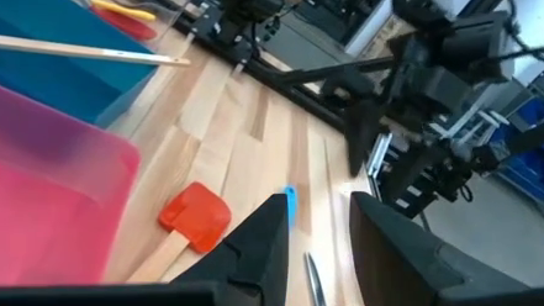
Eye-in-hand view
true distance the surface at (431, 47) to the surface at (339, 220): 0.274 meters.
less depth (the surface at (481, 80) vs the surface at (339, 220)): The surface at (481, 80).
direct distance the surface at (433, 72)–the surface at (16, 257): 0.409 meters.
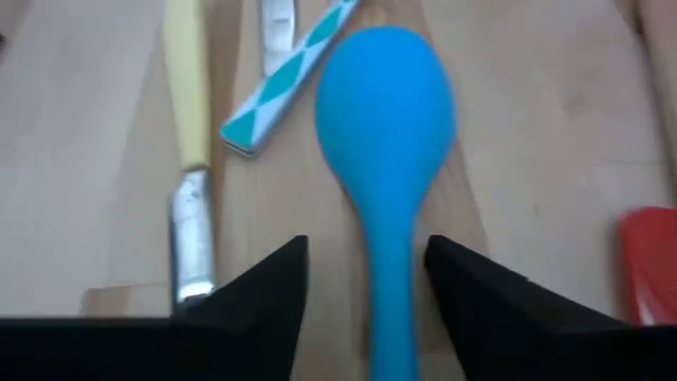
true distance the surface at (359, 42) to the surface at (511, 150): 0.060 meters.
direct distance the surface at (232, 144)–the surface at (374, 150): 0.052 meters.
